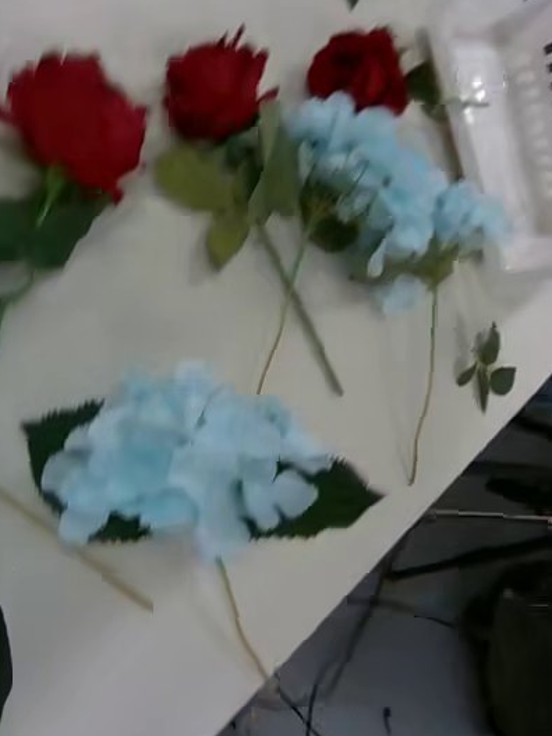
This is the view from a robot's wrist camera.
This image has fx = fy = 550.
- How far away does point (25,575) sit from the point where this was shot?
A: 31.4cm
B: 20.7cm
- A
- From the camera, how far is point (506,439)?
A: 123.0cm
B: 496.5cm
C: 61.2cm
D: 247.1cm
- D
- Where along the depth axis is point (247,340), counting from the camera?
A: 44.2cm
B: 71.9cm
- A
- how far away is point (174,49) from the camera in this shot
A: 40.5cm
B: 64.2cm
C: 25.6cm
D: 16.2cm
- A
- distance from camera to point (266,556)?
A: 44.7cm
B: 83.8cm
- A
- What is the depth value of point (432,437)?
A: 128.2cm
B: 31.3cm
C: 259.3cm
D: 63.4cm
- D
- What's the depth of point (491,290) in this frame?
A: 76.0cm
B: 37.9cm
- A
